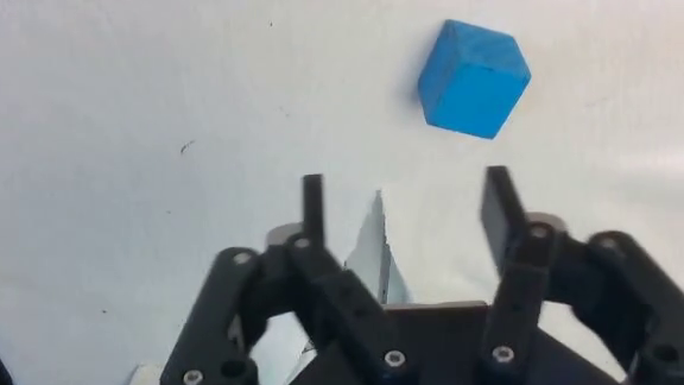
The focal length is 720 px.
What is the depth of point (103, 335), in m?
0.708
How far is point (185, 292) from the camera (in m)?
0.663
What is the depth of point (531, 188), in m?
0.582
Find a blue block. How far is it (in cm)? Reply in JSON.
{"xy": [474, 77], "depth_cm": 44.6}
